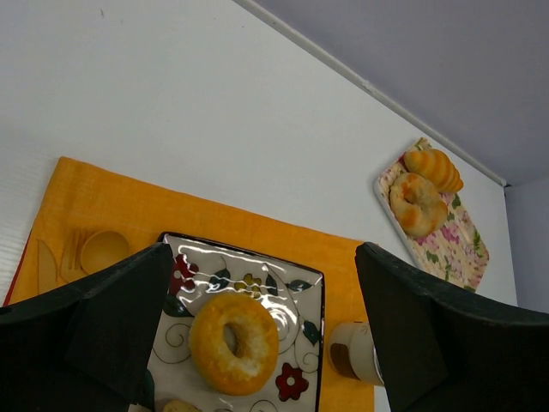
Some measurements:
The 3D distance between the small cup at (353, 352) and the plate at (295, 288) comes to 9.6 cm.
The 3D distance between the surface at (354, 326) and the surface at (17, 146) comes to 39.2 cm.
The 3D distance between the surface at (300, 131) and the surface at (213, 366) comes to 32.7 cm.
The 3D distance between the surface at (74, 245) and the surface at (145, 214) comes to 6.7 cm.
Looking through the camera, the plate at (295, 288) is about 39.6 cm away.
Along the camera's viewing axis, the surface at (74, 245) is 28.9 cm out.
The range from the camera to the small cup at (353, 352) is 37.9 cm.
